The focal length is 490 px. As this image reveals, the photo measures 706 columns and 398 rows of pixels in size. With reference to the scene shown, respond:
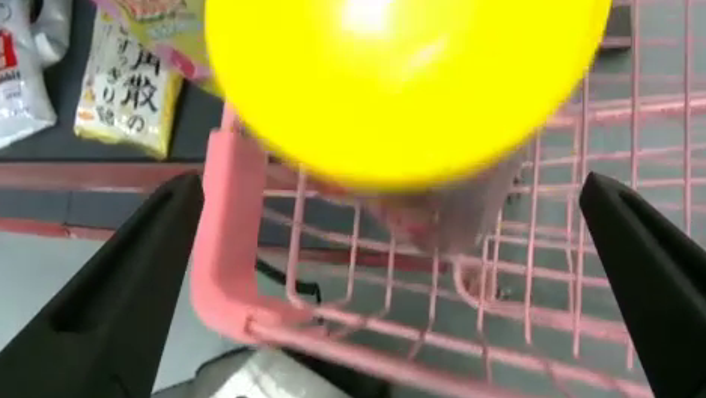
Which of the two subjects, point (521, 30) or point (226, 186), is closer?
point (521, 30)

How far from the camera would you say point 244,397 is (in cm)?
73.7

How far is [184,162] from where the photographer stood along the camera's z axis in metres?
0.498

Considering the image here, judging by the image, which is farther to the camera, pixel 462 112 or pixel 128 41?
pixel 128 41

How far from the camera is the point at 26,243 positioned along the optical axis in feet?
4.171

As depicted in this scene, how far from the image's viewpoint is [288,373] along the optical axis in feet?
2.341

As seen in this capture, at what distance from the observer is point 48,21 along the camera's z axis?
573mm

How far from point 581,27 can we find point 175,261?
0.091 metres

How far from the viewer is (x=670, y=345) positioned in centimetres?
9.0

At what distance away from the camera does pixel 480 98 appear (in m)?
0.087

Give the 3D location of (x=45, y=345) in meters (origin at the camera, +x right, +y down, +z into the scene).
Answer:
(-0.046, 0.022, 0.074)

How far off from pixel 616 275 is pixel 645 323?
0.51 inches

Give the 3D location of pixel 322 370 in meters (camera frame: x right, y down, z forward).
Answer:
(-0.045, 0.248, 0.720)

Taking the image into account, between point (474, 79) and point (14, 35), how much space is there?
2.096ft

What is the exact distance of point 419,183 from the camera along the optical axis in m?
0.090

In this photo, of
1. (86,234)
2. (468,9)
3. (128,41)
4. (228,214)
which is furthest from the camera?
(86,234)

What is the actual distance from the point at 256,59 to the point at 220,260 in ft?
0.412

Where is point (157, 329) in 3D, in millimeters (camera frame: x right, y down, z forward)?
(-38, 25, 97)

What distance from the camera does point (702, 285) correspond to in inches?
3.53

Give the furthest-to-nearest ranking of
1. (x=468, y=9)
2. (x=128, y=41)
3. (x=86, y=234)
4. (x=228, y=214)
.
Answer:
(x=86, y=234), (x=128, y=41), (x=228, y=214), (x=468, y=9)

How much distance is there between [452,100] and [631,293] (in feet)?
0.187

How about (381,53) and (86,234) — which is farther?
(86,234)

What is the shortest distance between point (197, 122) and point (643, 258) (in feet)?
1.496
